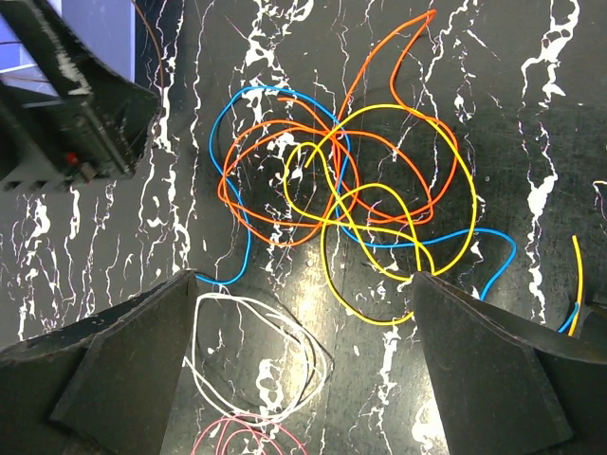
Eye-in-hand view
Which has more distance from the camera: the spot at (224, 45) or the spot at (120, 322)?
the spot at (224, 45)
